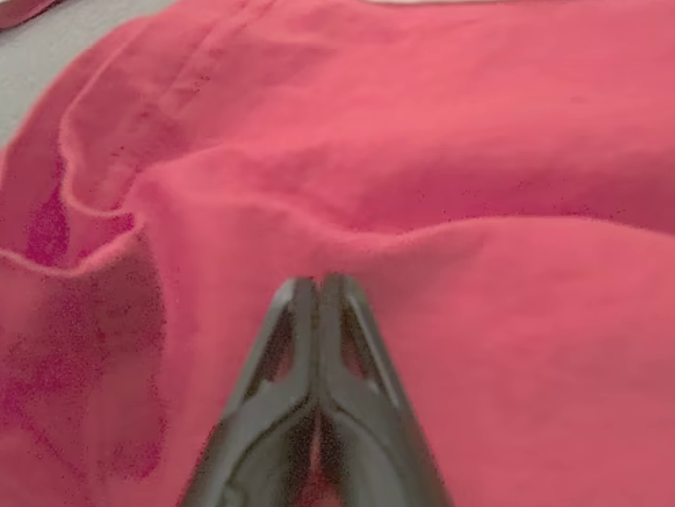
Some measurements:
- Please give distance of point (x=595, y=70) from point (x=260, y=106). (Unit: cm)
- Around 6.8 centimetres.
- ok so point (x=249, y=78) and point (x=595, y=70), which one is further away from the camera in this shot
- Probably point (x=249, y=78).
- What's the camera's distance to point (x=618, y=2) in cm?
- Roughly 13.3 centimetres.
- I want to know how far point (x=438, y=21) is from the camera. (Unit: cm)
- About 14.5 centimetres.
